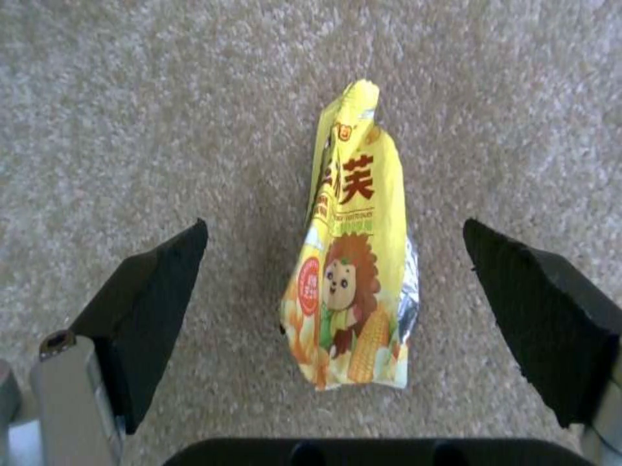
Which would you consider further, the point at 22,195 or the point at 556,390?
the point at 22,195

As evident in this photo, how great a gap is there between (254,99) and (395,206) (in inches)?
3.52

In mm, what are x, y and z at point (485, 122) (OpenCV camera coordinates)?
(91, -45, 165)

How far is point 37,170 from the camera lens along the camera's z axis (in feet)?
0.557

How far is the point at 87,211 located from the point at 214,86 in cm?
8.5

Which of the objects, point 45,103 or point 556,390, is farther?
point 45,103

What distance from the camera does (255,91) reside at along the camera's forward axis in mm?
172

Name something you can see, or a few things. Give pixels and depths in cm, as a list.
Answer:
- yellow wrapper (352, 273): 13.8 cm

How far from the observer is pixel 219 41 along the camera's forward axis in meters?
0.178

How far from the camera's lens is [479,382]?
15.0 cm

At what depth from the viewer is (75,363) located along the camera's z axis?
61 mm

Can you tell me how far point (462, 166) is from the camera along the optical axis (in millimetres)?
163

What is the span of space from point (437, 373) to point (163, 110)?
177 mm

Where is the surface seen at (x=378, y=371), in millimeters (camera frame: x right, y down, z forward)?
(28, 43, 132)

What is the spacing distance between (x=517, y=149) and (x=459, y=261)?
5.5 cm

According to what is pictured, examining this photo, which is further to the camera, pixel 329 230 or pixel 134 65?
pixel 134 65

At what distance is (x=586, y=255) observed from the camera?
6.07 inches

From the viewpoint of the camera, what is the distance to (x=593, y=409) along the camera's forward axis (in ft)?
0.238
